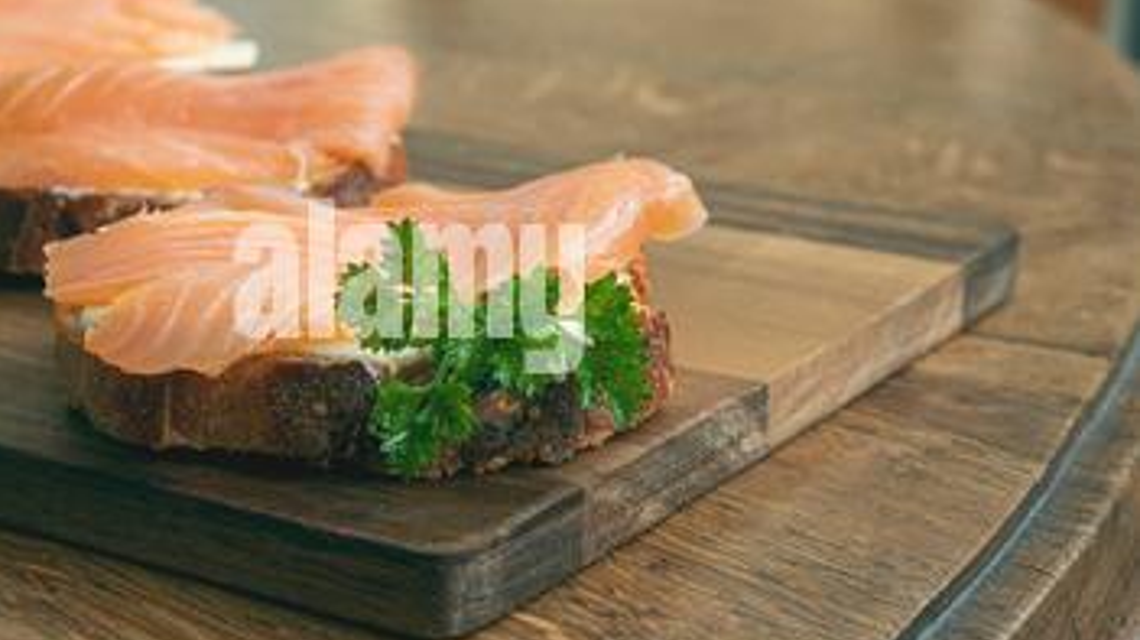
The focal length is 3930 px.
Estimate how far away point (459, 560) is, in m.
0.647
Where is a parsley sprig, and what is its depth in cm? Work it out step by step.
Position in the image: (485, 345)
Opposite edges: (358, 339), (647, 355)
Apparent span = √((647 - 358)² + (355 - 339)²) = 289 px
Real span ≈ 5.0 cm
Distance from the camera = focal length × real span / apparent span = 3930 × 5.0 / 289 = 68.0 cm
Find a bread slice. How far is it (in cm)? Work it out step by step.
Position in the image: (323, 407)
Opposite edges: (69, 394), (641, 420)
Apparent span = √((641 - 69)² + (420 - 394)²) = 573 px
Real span ≈ 9.9 cm
Distance from the camera = focal length × real span / apparent span = 3930 × 9.9 / 573 = 67.9 cm
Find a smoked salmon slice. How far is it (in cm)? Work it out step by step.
Position in the image: (306, 258)
Opposite edges: (60, 303), (696, 193)
Apparent span = √((696 - 60)² + (303 - 193)²) = 645 px
Real span ≈ 11.6 cm
Distance from the camera = focal length × real span / apparent span = 3930 × 11.6 / 645 = 70.7 cm
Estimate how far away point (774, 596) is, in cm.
66.4
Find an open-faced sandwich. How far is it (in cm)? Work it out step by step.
Position in the image: (378, 323)
Opposite edges: (60, 342), (657, 310)
Apparent span = √((657 - 60)² + (342 - 310)²) = 598 px
Real span ≈ 10.4 cm
Distance from the camera = focal length × real span / apparent span = 3930 × 10.4 / 598 = 68.3 cm
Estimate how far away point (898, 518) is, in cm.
69.8
